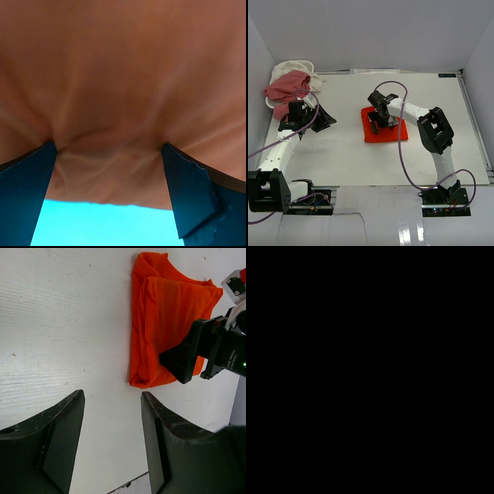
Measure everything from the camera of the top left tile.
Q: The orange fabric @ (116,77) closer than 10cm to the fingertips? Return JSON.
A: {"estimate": true}
